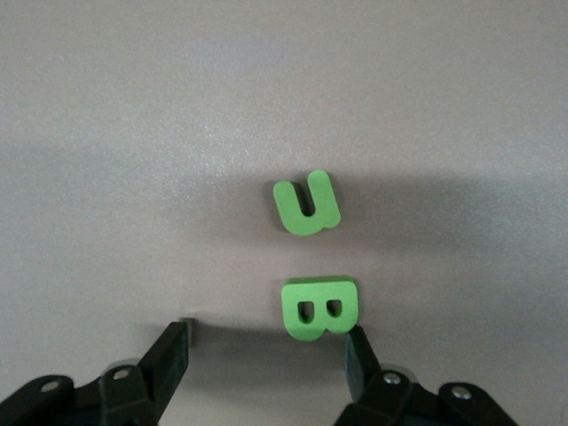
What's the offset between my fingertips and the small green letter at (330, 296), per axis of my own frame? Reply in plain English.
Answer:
Seen from the gripper's frame, the fingertips reach the small green letter at (330, 296) by moving 2.8 cm to the right, 3.1 cm up and 1.9 cm back.
